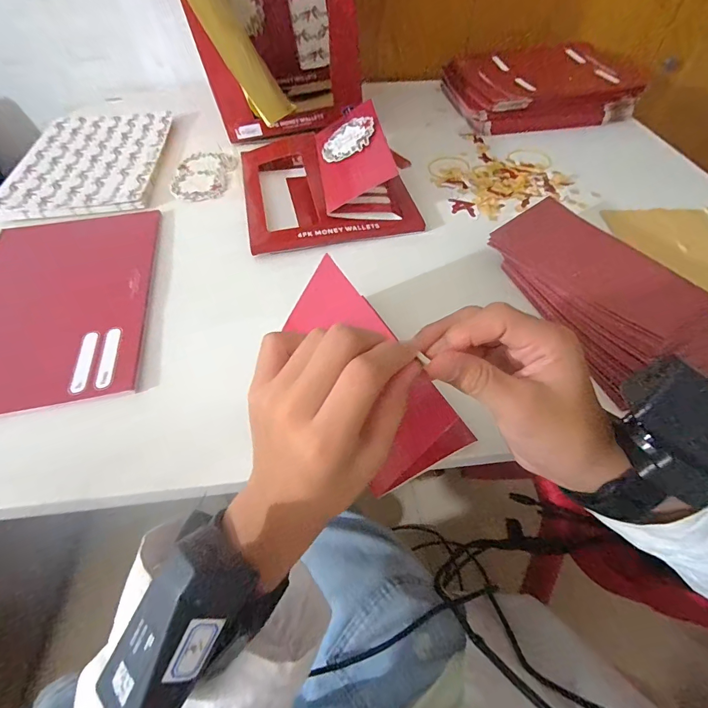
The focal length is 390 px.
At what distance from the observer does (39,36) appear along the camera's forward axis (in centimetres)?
65.5

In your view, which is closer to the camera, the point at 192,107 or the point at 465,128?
the point at 465,128

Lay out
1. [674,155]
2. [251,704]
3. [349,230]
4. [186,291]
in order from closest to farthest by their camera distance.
[251,704], [186,291], [349,230], [674,155]

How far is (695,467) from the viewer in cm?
16.9

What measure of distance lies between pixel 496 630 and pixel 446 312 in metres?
0.314

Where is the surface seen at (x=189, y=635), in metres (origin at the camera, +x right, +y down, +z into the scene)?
(-0.061, 0.104, 0.143)

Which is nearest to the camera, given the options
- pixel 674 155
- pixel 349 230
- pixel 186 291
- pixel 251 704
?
pixel 251 704

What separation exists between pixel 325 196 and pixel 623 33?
0.812 m

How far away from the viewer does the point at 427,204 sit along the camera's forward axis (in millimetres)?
479

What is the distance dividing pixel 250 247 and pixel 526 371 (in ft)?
1.057

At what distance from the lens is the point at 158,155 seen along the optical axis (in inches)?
21.61

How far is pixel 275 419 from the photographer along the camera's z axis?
0.169 metres

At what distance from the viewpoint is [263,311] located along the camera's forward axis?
0.385 meters

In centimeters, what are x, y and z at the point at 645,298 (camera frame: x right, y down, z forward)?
(24.4, -4.7, 32.5)

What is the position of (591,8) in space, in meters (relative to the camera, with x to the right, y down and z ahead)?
(0.447, -0.650, 0.728)

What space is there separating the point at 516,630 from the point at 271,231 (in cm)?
48.6

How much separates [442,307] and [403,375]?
0.219 meters

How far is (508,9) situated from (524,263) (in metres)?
0.645

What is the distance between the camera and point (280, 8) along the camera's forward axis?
0.612 meters

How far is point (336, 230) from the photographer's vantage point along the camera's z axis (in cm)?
42.5

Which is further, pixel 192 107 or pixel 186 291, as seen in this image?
pixel 192 107

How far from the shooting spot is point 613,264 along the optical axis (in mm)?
352
